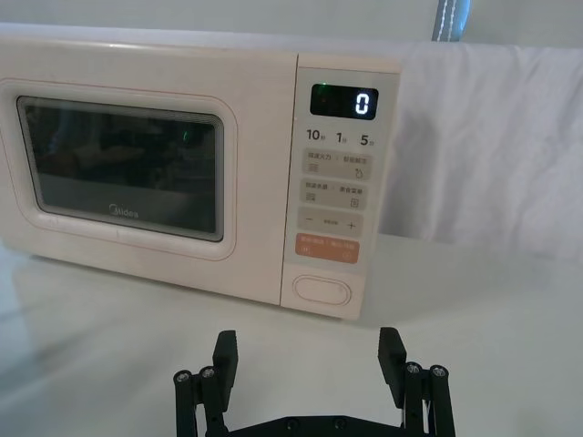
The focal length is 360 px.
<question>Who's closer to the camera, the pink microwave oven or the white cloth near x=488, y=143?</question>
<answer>The pink microwave oven.</answer>
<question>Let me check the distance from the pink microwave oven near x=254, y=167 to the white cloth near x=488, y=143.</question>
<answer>Around 46.0 centimetres.</answer>
